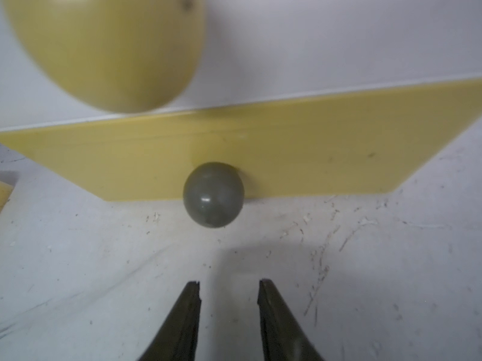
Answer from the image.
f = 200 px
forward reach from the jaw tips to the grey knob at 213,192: 0.010 m.
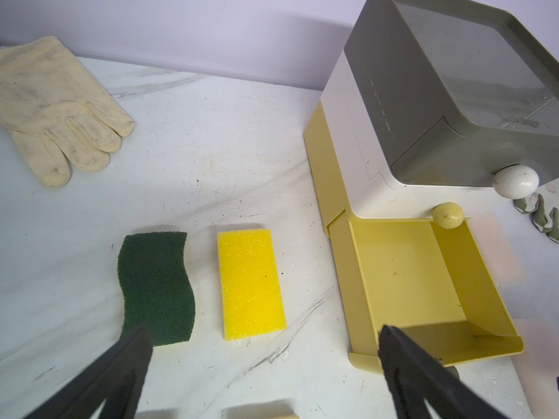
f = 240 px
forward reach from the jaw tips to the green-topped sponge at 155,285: 0.125 m.
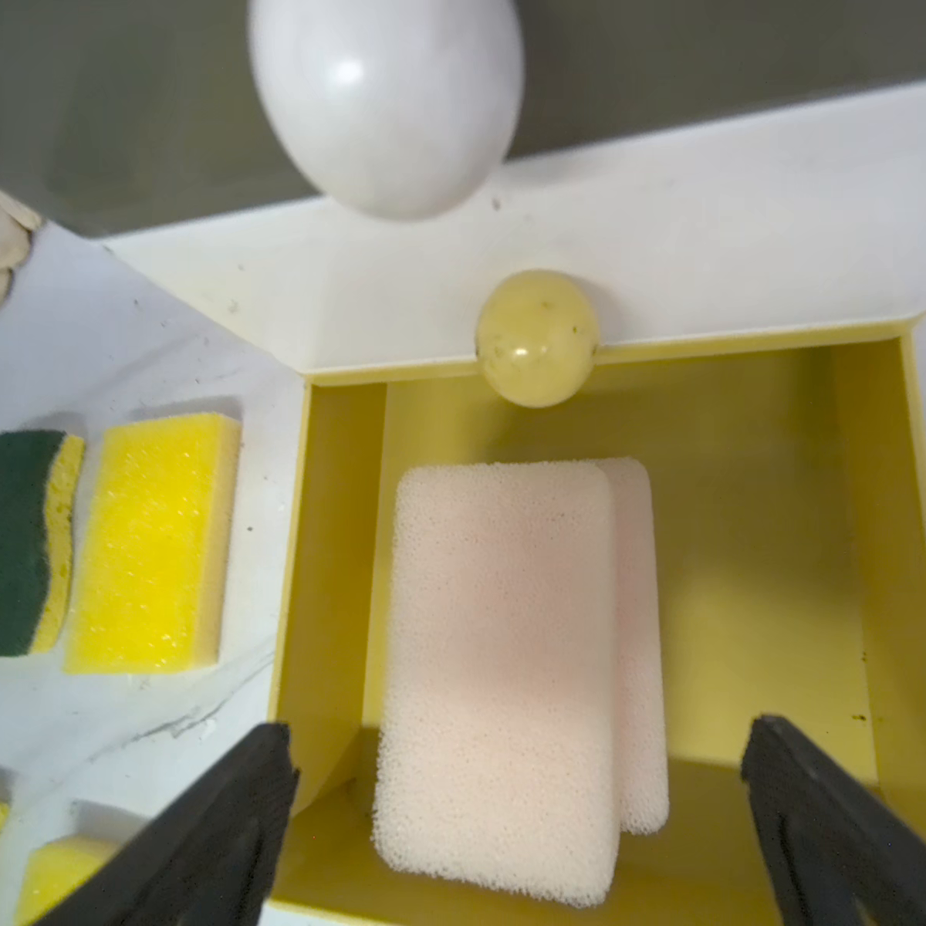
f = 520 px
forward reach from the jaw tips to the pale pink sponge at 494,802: 0.030 m.
